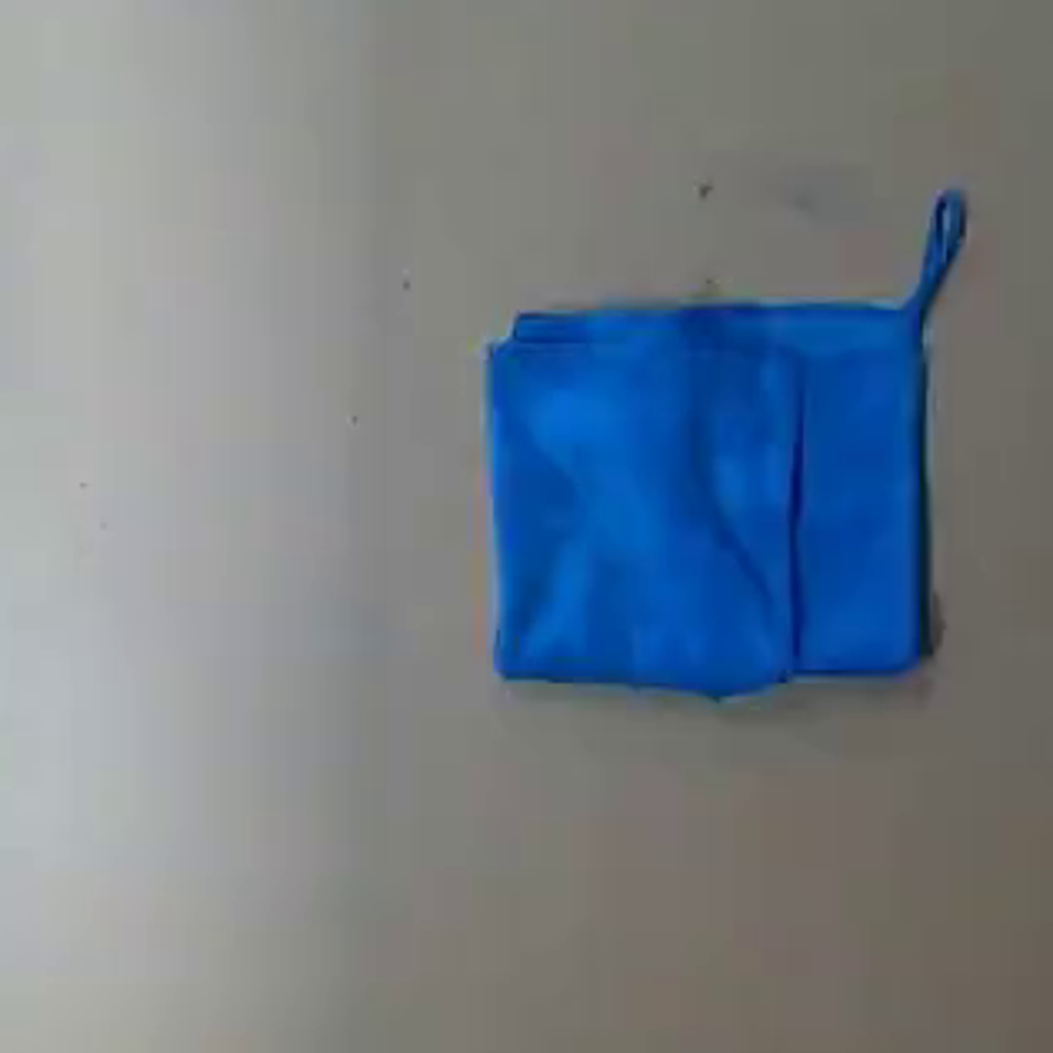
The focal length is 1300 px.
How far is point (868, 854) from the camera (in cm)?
54.2
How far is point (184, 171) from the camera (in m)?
0.502
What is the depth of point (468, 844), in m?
0.549
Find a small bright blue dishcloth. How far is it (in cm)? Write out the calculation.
Location: (711, 471)
Endpoints: (488, 443), (924, 443)
Size in the image = 924 - 488 = 436 px
Real size ~ 17.2 cm
Distance = focal length * real size / size in the image = 1300 * 17.2 / 436 = 51.3 cm
